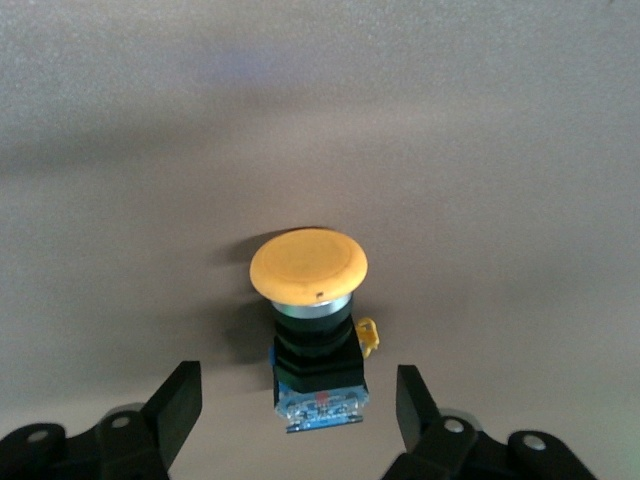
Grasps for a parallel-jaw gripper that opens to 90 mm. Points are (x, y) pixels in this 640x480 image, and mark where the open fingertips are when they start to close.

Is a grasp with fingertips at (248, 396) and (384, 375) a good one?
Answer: Yes

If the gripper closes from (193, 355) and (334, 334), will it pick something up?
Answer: No

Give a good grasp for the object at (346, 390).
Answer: [[237, 333], [380, 313]]

